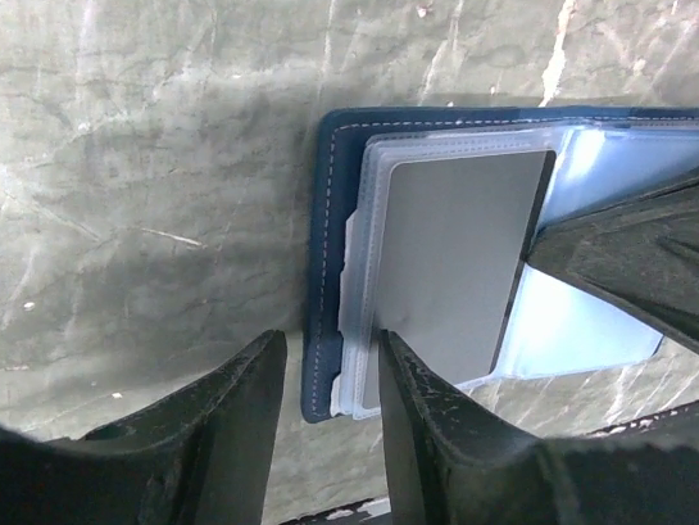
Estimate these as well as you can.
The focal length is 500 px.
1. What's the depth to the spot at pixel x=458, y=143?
134 mm
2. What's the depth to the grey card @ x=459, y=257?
151 mm
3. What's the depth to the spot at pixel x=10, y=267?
113 mm
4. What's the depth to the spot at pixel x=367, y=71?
123 mm
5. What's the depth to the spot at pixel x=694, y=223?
130 mm
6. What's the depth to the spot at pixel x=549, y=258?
153 mm
